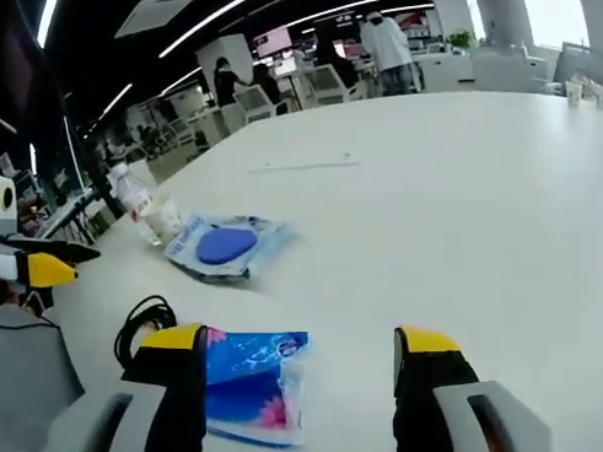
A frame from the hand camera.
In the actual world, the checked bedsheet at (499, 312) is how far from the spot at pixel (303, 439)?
I'd need a view that shows the checked bedsheet, and this one doesn't.
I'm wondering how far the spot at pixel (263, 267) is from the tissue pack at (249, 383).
16.6 centimeters
